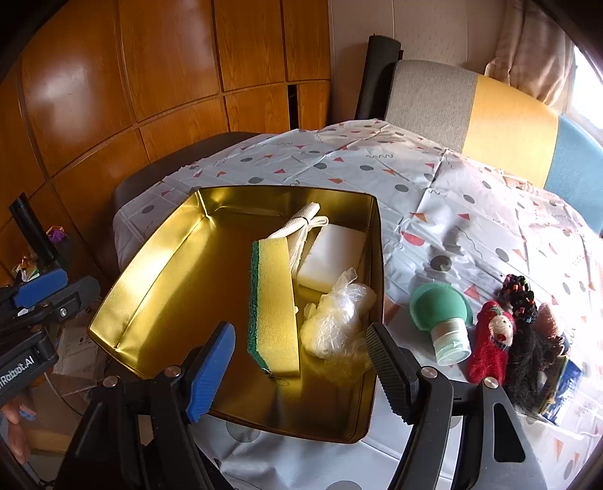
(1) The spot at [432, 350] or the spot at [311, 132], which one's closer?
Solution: The spot at [432, 350]
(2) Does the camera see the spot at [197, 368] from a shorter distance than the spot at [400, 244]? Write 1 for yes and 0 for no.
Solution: 1
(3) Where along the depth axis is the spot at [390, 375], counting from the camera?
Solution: 7.6 centimetres
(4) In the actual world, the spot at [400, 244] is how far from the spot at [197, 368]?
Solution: 28.3 centimetres
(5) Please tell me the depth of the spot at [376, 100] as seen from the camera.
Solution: 86.9 centimetres
